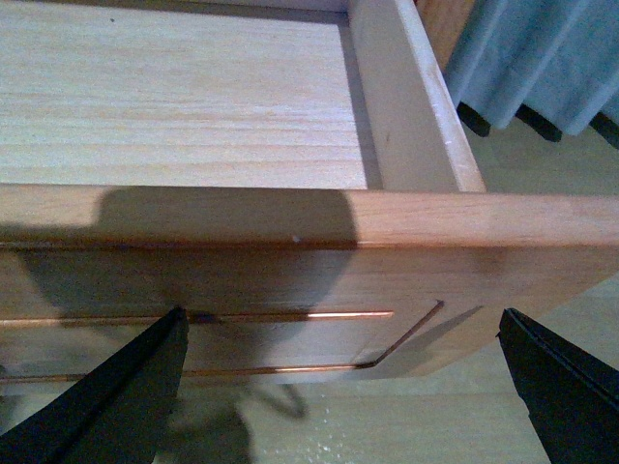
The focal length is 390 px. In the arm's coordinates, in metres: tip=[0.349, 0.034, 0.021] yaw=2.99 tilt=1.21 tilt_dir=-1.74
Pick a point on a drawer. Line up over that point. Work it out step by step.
Drawer: pixel (291, 280)
Where the gripper would land: (339, 322)
Offset right in the picture ≈ -0.012 m
Offset up in the picture ≈ 0.001 m
Picture right, in the arm's axes = (cos(yaw), sin(yaw)) = (cos(2.99), sin(2.99)) = (-0.989, 0.151)
Picture up, in the arm's axes = (-sin(yaw), cos(yaw)) = (-0.151, -0.989)
Move = offset right × picture right + offset up × picture up = -0.012 × (-0.989, 0.151) + 0.001 × (-0.151, -0.989) = (0.012, -0.003) m
Target = tip + move = (0.349, 0.034) + (0.012, -0.003) = (0.361, 0.031) m
Distance to move = √(0.012² + (-0.003)²) = 0.012 m
Lined up already (within 0.02 m)? 0.012 < 0.02, so yes
